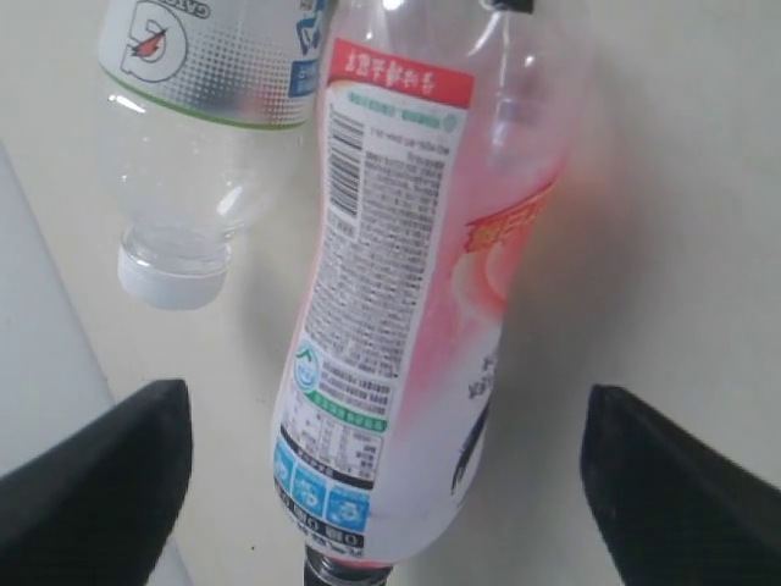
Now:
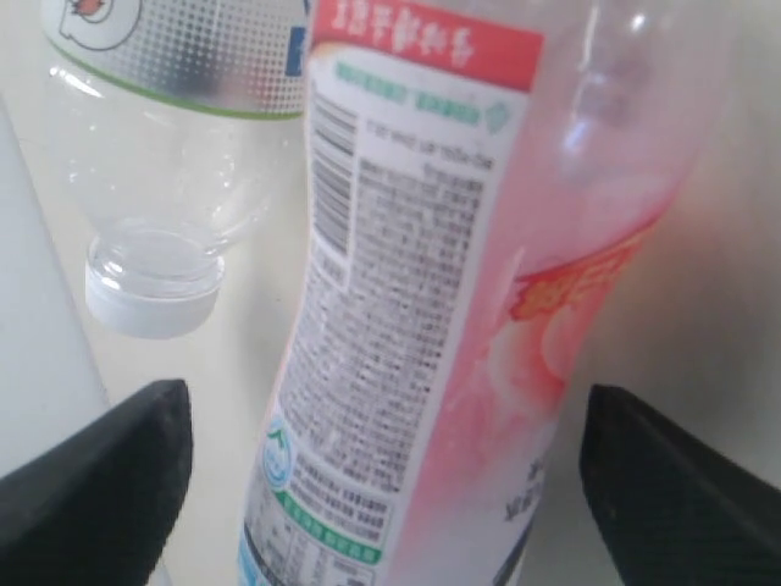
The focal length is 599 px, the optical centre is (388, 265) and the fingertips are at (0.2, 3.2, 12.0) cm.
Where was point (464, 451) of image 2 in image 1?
[439, 345]
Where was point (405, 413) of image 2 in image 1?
[400, 321]
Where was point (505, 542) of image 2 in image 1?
[470, 416]
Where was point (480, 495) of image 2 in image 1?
[450, 377]
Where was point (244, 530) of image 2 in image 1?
[280, 430]
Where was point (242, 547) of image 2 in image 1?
[279, 444]
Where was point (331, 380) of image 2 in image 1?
[347, 305]
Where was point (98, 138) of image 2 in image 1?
[147, 148]
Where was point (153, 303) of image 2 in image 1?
[177, 278]
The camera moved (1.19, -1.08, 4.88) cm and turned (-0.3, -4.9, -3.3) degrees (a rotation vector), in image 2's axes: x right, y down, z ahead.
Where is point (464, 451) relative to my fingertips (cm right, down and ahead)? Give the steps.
In image 1: (439, 345)
Lens distortion: small
Corrected for the turn = (439, 345) rotated by (0.3, 4.9, 3.3) degrees = (486, 347)
Parallax in y = 347 - 451 = -104 px
Pixels from centre = 347 - 265 = 82 px
Depth = (focal length · move down - pixels from centre · move ahead) / parallax = (599 · (-1.08) - 82 · 4.88) / (-104) = (-646.92 - 400.16) / (-104) = -1047.08 / (-104) = 10.1 cm
Right of the camera = (x - centre x) · depth / focal length = (464 - 388) · 10.1 / 599 = 1.3 cm
Down from the camera = (y - centre y) · depth / focal length = (451 - 265) · 10.1 / 599 = 3.1 cm
From the fingertips = (right, down, depth) - fingertips = (1.3, 3.1, 10.1) - (0.2, 3.2, 12.0) = (1.1, -0.1, -1.9) cm
Between the fingers? yes
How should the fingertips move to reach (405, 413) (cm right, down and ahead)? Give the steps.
In image 1: (400, 321)
Lens distortion: small
Corrected for the turn = (400, 321) rotated by (0.3, 4.9, 3.3) degrees = (448, 320)
Parallax in y = 320 - 413 = -93 px
Pixels from centre = 320 - 265 = 55 px
Depth = (focal length · move down - pixels from centre · move ahead) / parallax = (599 · (-1.08) - 55 · 4.88) / (-93) = (-646.92 - 268.4) / (-93) = -915.32 / (-93) = 9.8 cm
Right of the camera = (x - centre x) · depth / focal length = (405 - 388) · 9.8 / 599 = 0.3 cm
Down from the camera = (y - centre y) · depth / focal length = (413 - 265) · 9.8 / 599 = 2.4 cm
From the fingertips = (right, down, depth) - fingertips = (0.3, 2.4, 9.8) - (0.2, 3.2, 12.0) = (0.1, -0.8, -2.2) cm
Between the fingers? maybe
